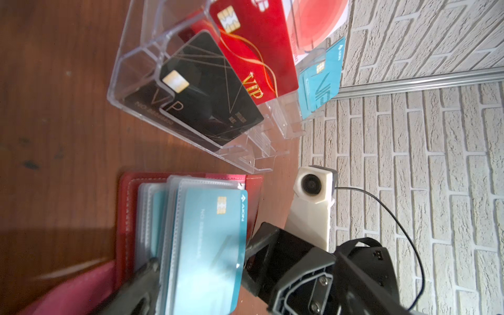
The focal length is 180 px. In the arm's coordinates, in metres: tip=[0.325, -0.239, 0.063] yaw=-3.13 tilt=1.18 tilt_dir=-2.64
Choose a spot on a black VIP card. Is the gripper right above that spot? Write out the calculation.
Black VIP card: at (212, 104)
Where the gripper would land: (206, 256)
Gap right in the picture ≈ 0.010 m
Gap up in the picture ≈ 0.087 m
Picture right, in the arm's axes = (cos(yaw), sin(yaw)) = (cos(-3.13), sin(-3.13)) = (-1.000, -0.012)
Picture up, in the arm's axes = (-sin(yaw), cos(yaw)) = (0.012, -1.000)
Move = gap right × picture right + gap up × picture up = 0.010 × (-1.000, -0.012) + 0.087 × (0.012, -1.000) = (-0.009, -0.087) m
Target = tip + move = (0.325, -0.239) + (-0.009, -0.087) = (0.316, -0.326) m
Distance to move = √((-0.009)² + (-0.087)²) = 0.087 m
Lined up (within 0.02 m)? 0.087 ≥ 0.02, so no
